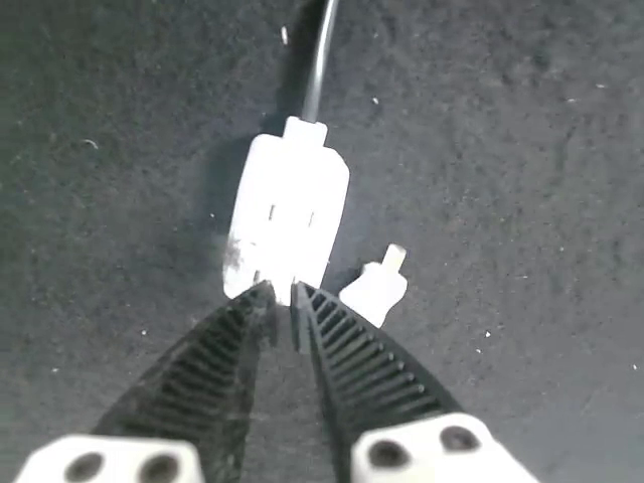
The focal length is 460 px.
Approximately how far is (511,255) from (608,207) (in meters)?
0.040

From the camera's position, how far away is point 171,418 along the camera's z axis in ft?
0.265

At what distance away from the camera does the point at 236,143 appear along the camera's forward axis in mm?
137

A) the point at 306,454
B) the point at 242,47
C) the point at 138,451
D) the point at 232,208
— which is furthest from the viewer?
the point at 306,454

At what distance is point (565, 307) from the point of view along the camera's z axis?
19.8 cm

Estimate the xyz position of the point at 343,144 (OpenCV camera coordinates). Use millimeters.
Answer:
(9, -29, 144)

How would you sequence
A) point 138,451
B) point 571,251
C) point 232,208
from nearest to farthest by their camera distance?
point 138,451 → point 232,208 → point 571,251

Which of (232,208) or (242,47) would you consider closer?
(242,47)

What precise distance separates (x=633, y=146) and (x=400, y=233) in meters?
0.089

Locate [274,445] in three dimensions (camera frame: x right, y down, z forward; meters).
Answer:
(-0.019, 0.093, 0.204)

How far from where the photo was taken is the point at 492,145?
154 mm

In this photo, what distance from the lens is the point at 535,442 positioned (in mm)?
243

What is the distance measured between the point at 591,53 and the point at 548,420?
18.0cm

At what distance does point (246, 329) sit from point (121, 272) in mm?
64

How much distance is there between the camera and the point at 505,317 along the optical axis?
194 mm

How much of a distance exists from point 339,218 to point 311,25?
58 millimetres

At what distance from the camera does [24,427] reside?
0.564ft

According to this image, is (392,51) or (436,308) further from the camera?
(436,308)

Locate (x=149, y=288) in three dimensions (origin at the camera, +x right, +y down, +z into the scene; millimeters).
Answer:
(-56, 18, 155)

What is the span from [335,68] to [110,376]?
134 mm

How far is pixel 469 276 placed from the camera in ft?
0.588

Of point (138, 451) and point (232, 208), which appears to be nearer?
point (138, 451)

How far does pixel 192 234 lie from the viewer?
149mm
